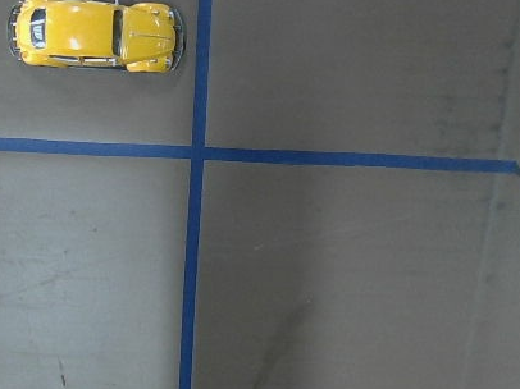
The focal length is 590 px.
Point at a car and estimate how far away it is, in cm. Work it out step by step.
Position in the image: (60, 32)
Edge pixels: (94, 67), (98, 2)
Apparent size = √((98 - 94)² + (67 - 2)²) = 65 px
True size ≈ 4.4 cm
Distance from the camera = focal length · true size / apparent size = 590 · 4.4 / 65 = 39.9 cm
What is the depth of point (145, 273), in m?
0.48
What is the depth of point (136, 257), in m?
0.48
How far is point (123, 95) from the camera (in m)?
0.46
